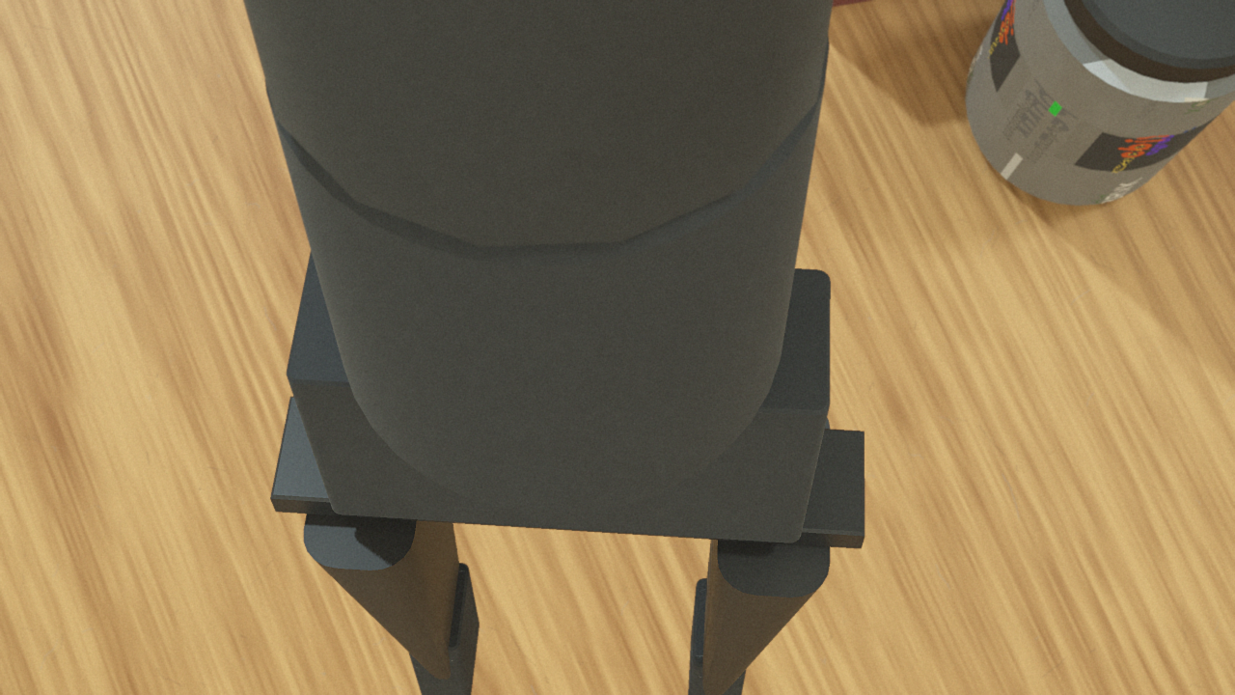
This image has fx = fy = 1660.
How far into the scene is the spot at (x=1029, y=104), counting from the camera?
19.9 inches.

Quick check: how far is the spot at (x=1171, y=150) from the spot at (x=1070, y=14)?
3.1 inches.

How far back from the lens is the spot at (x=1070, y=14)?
18.0 inches.

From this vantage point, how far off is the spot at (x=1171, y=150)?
20.1 inches.

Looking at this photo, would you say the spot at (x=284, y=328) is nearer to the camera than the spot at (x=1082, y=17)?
No.

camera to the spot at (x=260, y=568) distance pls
21.4 inches.

